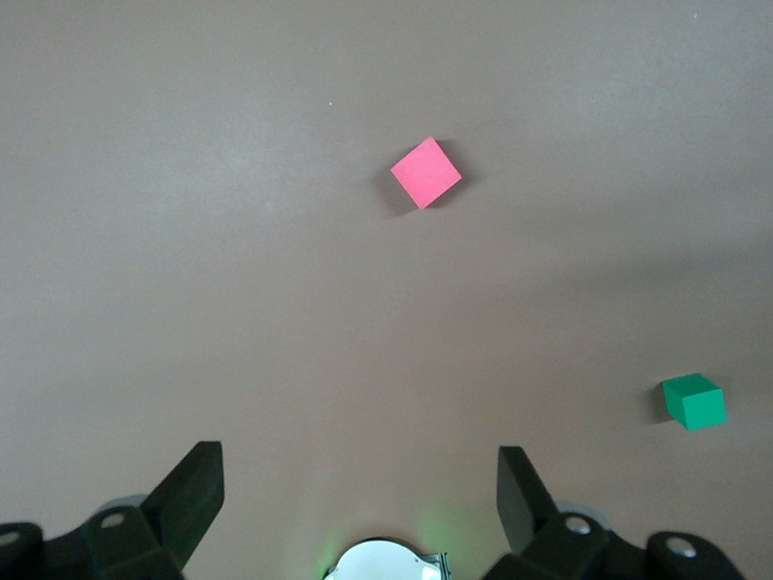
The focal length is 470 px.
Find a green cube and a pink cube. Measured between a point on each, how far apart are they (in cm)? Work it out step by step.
Green cube: pixel (693, 398), depth ≈ 59.2 cm
Pink cube: pixel (425, 172), depth ≈ 53.9 cm
Offset in the image plane ≈ 44.1 cm
Depth offset = 59.2 - 53.9 = 5.3 cm
Total distance = √(offset in the image plane² + depth offset²) = √(44.1² + 5.3²) = 44.4 cm
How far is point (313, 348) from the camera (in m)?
0.654
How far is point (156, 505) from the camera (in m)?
0.115
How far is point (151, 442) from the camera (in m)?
0.705
